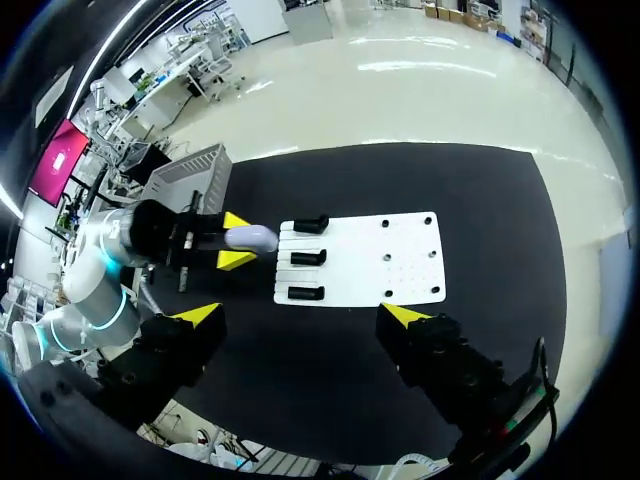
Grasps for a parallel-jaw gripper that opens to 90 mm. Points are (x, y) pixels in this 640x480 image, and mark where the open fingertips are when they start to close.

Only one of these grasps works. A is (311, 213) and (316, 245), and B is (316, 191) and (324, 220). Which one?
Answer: A

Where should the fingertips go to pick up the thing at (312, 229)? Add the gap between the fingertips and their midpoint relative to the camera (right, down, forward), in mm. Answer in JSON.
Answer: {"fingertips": [[312, 217], [313, 240]], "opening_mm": 45, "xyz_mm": [9, -8, 384]}

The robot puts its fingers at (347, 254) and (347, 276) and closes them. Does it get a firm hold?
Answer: No

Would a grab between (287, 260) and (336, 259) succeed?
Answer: Yes

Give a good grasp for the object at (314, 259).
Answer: [[310, 272], [311, 249]]

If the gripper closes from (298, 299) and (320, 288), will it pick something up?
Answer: No

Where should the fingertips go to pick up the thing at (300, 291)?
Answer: [[309, 282], [309, 306]]

